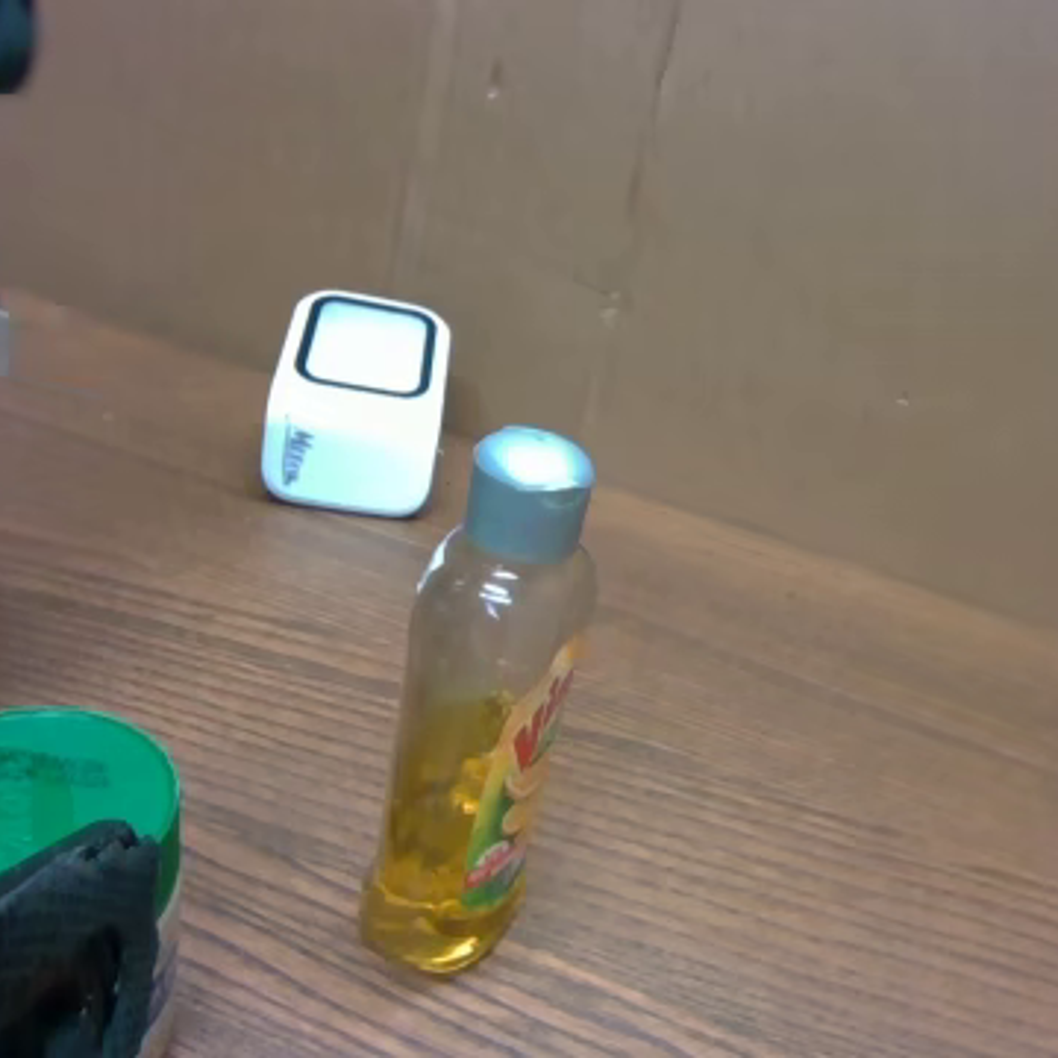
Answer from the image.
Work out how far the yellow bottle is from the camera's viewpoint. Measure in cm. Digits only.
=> 24.0
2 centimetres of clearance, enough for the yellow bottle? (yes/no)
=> No.
